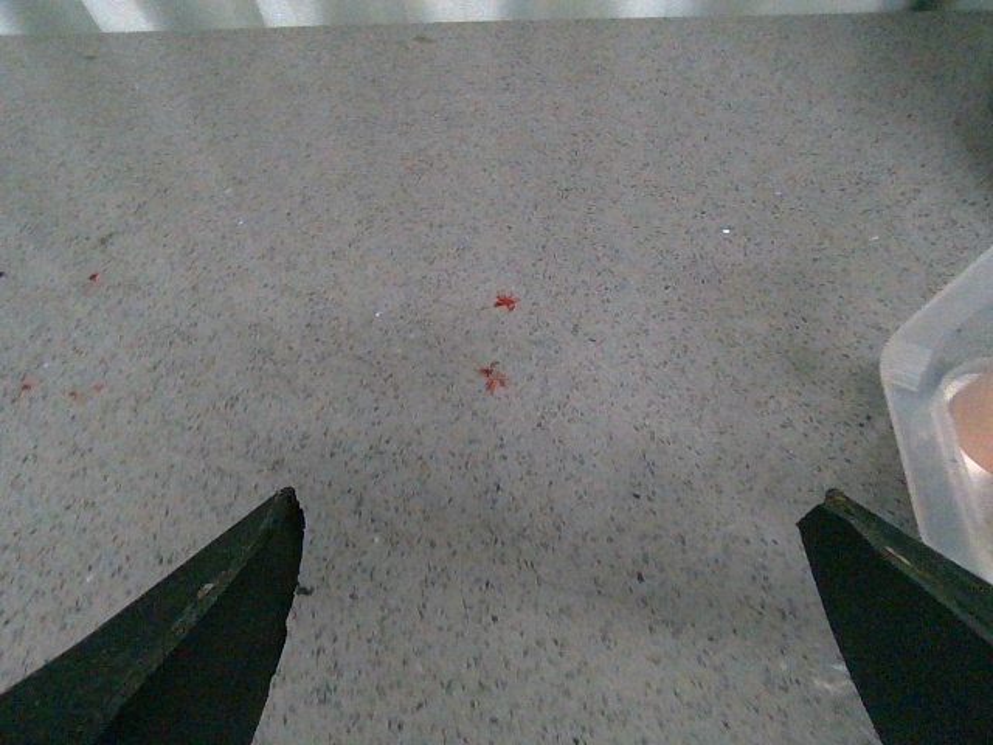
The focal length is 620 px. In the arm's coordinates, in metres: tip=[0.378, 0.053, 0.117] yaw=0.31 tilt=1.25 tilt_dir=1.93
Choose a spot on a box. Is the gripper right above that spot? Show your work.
Box: pixel (947, 421)
Going straight down, the gripper lands at: (572, 724)
Gap right in the image: about 0.142 m
Gap up in the image: about 0.085 m
Image right, in the arm's axes = (cos(yaw), sin(yaw)) = (cos(0.31), sin(0.31)) = (0.952, 0.305)
Image up, in the arm's axes = (-sin(yaw), cos(yaw)) = (-0.305, 0.952)
Move = gap right * image right + gap up * image up = 0.142 * (0.952, 0.305) + 0.085 * (-0.305, 0.952) = (0.109, 0.124) m
Target = tip + move = (0.378, 0.053) + (0.109, 0.124) = (0.487, 0.177) m
Distance to move = sqrt(0.109^2 + 0.124^2) = 0.165 m
Lined up (within 0.02 m)? 0.165 >= 0.02, so no
